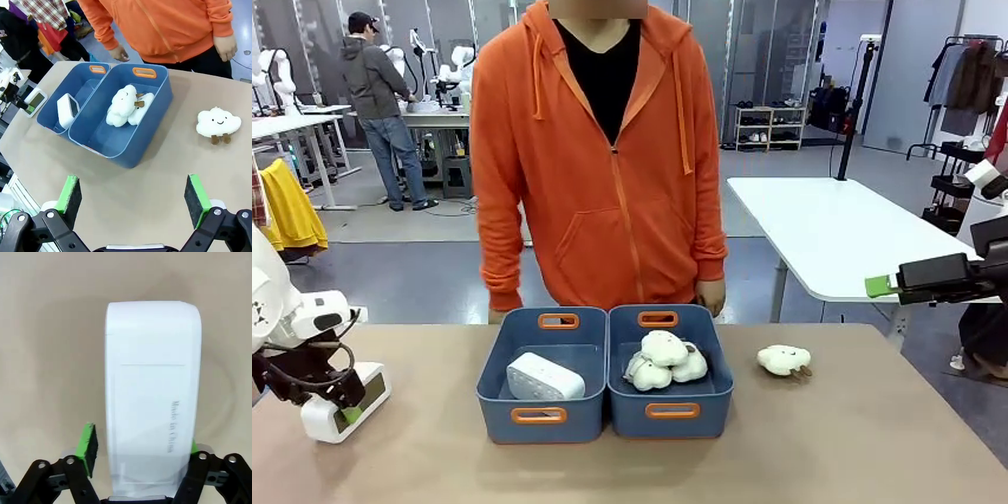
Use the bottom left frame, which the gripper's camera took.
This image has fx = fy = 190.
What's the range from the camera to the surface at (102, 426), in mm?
roughly 173 mm

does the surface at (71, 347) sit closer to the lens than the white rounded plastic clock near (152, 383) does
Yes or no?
no

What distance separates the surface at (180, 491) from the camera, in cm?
roughly 7.7 cm

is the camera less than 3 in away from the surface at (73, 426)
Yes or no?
no

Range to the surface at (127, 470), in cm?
roughly 10.3 cm

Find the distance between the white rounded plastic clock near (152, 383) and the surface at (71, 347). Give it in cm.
roughly 9.4 cm

